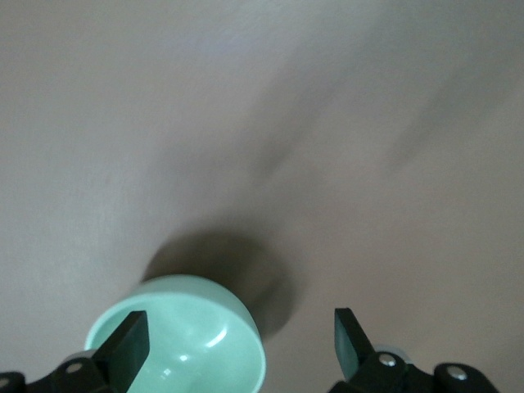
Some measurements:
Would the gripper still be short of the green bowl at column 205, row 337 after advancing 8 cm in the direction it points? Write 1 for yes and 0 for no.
1
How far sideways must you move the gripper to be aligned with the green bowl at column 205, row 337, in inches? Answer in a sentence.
The side offset from the fingertips to the green bowl at column 205, row 337 works out to 1.6 in to the left.
